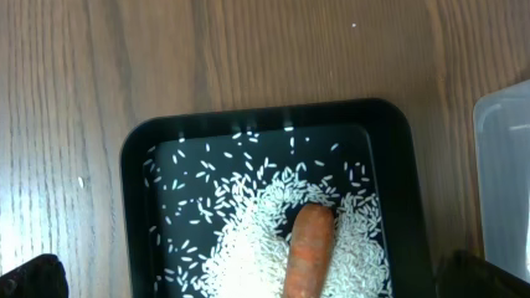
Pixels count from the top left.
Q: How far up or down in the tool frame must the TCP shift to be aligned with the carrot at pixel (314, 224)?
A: Down: 9.8 cm
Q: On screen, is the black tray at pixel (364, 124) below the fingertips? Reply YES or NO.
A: NO
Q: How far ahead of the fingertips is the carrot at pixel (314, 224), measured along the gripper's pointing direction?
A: 14.1 cm
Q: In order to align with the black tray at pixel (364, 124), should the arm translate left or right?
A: Right
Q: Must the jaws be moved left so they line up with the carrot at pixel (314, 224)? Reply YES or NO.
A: NO
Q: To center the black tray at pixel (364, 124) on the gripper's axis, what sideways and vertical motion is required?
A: Right: 8.5 cm and down: 5.5 cm
